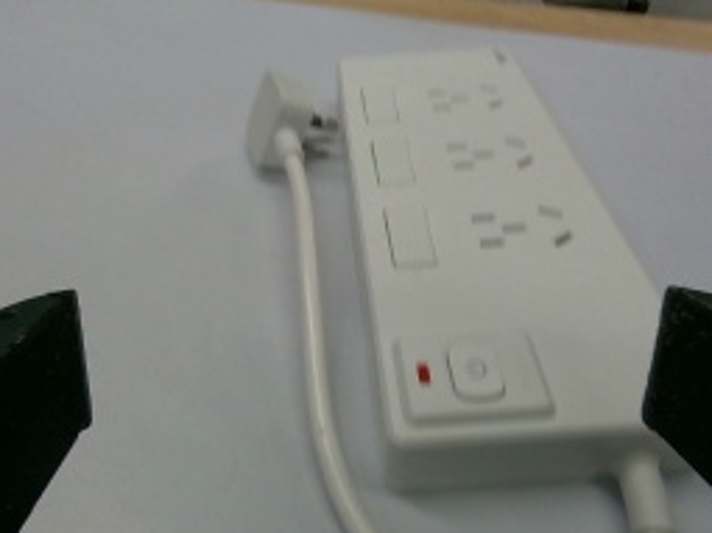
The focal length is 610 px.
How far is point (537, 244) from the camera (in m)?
0.200
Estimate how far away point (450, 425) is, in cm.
15.5
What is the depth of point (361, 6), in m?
0.466
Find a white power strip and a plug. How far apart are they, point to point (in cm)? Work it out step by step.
White power strip: pixel (512, 294), depth ≈ 18.5 cm
Plug: pixel (280, 110), depth ≈ 25.5 cm
Difference in the image plane ≈ 10.5 cm
Depth difference = 25.5 − 18.5 = 7.0 cm
Distance = √(difference in the image plane² + depth difference²) = √(10.5² + 7.0²) = 12.6 cm
